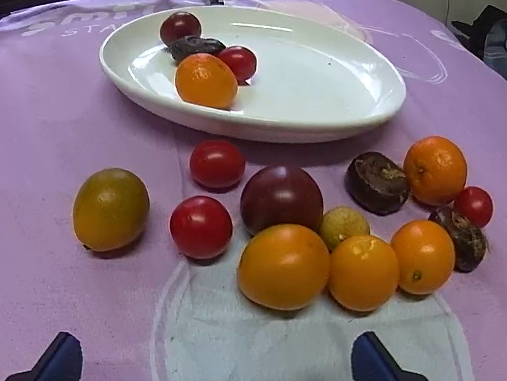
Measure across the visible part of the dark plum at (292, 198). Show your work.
Actual size ≈ 4.0 cm
Edge pixels: (240, 201), (322, 197)
Apparent size = √((322 − 240)² + (201 − 197)²) = 82 px
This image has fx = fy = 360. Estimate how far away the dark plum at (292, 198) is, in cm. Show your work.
Distance from the camera = focal length × actual size ÷ apparent size = 360 × 4.0 ÷ 82 = 17.6 cm
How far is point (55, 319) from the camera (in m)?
0.154
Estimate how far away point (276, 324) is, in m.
0.160
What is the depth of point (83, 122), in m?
0.244
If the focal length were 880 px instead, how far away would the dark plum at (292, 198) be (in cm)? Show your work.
Distance from the camera = focal length × actual size ÷ apparent size = 880 × 4.0 ÷ 82 = 42.9 cm
